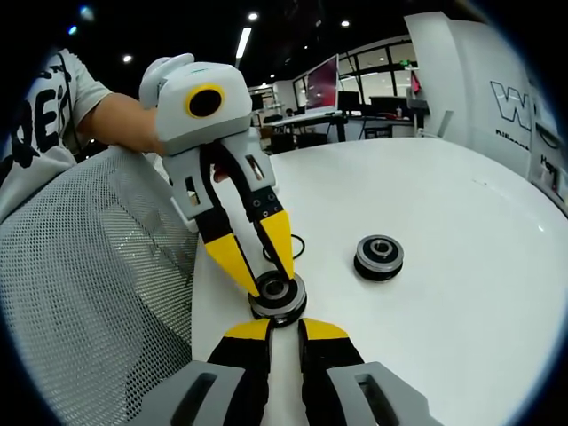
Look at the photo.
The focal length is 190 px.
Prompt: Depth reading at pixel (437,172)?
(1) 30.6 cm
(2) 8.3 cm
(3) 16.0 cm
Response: (1)

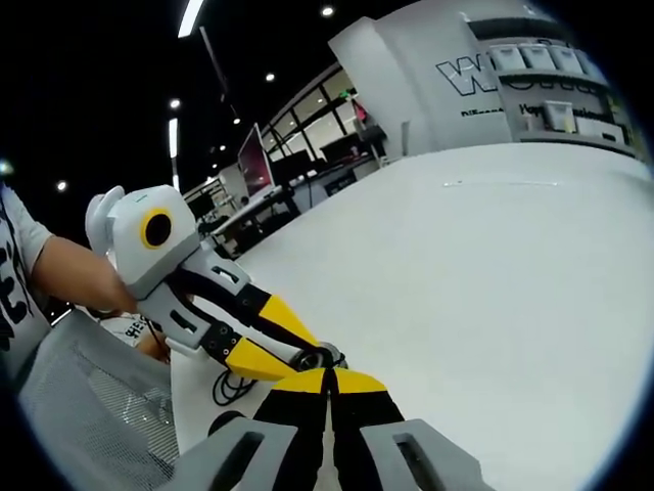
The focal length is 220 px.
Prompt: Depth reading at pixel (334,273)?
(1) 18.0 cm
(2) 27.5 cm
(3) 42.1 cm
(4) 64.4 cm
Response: (2)

